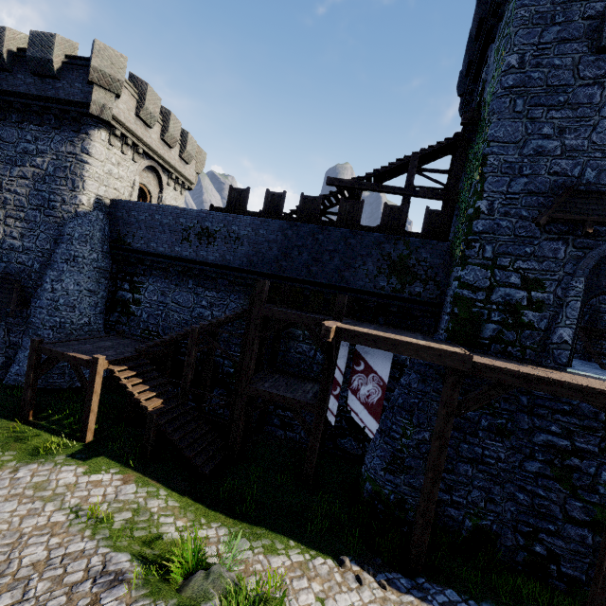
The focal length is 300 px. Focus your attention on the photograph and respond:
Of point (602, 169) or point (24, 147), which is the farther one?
point (24, 147)

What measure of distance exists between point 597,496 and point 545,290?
6102 mm

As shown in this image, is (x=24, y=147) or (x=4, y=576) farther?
(x=24, y=147)

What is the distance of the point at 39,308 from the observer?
48.9 ft

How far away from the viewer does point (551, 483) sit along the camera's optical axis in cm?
900

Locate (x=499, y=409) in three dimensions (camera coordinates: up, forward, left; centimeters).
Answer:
(-343, 975, -632)

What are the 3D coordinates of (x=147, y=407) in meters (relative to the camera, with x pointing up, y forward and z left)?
(-3.72, 10.77, 5.53)

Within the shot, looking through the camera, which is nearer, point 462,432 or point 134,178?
point 462,432

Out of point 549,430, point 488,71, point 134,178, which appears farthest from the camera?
point 134,178

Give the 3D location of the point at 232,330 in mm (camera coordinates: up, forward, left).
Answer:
(-1434, 15555, 3621)

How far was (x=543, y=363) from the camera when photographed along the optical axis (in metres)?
9.75

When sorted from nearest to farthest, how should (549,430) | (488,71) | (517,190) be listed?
(549,430) → (517,190) → (488,71)

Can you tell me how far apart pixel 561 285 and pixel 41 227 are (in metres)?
22.6

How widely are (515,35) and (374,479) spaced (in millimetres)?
15790

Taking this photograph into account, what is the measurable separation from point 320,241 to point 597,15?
11.4m

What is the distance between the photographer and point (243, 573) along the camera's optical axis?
7.11m

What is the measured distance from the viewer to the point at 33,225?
15.5 metres

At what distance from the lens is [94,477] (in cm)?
936

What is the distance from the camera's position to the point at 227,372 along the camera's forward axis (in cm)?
1561

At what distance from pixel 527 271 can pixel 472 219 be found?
247 cm

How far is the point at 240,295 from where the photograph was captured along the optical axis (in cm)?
1545

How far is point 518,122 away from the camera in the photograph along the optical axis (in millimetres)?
10180

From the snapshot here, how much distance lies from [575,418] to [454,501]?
4.45 m
